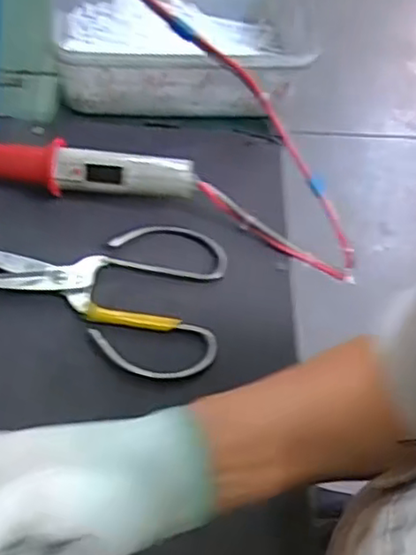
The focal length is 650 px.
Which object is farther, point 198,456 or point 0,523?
point 198,456

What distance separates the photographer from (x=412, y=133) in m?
1.805

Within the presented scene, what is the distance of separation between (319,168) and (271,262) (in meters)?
1.200

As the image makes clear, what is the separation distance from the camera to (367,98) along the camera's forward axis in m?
1.839

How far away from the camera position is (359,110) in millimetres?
1806

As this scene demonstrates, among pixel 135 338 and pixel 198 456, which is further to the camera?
pixel 135 338

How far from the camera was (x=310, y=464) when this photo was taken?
33.0cm

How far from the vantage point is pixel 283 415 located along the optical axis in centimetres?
33.0

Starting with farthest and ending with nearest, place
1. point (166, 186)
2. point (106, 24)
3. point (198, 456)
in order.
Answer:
point (106, 24) > point (166, 186) > point (198, 456)

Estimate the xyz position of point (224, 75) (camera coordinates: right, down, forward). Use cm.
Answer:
(1.2, -16.6, 56.9)

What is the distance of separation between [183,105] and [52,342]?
0.253 m

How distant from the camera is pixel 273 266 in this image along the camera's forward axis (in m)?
0.520

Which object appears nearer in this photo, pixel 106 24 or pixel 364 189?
pixel 106 24

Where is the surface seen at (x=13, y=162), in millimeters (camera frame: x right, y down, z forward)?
(-154, -90, 515)

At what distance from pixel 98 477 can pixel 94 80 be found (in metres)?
0.390

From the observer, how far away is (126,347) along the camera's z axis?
455 millimetres

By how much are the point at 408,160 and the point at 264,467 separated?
153.3 centimetres

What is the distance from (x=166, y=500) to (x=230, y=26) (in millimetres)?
519

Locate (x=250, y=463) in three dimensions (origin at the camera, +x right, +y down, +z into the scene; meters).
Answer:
(0.021, 0.091, 0.314)

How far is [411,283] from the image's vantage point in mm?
1476

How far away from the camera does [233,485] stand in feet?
1.022

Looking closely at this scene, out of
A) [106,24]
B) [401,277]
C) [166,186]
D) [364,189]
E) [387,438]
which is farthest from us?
[364,189]

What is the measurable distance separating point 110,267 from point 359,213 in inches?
46.01
